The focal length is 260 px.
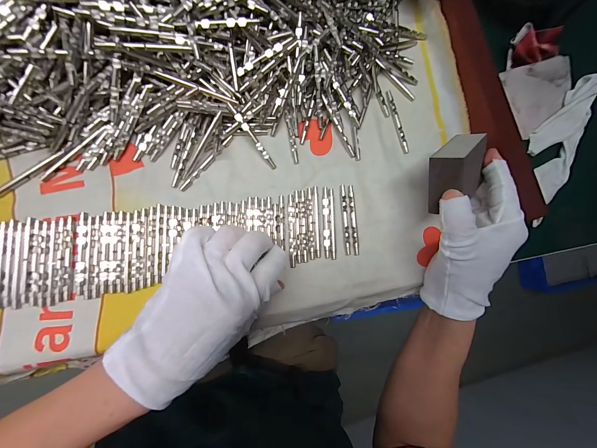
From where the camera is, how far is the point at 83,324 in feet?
0.704

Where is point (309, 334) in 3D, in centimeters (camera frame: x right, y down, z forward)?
(1.8, 18.7, 43.7)

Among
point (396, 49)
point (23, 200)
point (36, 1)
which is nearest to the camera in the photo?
point (36, 1)

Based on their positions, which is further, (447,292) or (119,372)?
(447,292)

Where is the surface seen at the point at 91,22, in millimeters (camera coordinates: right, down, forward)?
(-161, -156, 200)

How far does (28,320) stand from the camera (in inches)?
8.20

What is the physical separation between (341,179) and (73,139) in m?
0.239

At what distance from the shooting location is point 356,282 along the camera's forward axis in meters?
0.253

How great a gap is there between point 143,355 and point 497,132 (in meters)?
0.357

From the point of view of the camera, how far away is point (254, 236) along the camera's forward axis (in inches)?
7.32

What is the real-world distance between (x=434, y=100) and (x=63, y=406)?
1.346ft

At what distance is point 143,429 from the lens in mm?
215

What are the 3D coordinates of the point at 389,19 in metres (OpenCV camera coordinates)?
(0.098, -0.219, 0.277)

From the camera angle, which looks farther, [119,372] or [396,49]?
[396,49]

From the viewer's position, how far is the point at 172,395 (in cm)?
17.4

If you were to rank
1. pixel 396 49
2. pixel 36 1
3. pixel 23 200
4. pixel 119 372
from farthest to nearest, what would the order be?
1. pixel 396 49
2. pixel 23 200
3. pixel 36 1
4. pixel 119 372

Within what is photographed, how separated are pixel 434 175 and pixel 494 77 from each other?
0.482 ft

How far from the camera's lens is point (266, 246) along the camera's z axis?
194 millimetres

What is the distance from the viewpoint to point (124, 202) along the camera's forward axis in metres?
0.228

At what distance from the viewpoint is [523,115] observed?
29.1 centimetres

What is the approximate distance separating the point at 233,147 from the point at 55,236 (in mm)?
166

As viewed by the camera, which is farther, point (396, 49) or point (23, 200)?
point (396, 49)

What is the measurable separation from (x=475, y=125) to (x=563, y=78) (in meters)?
0.133
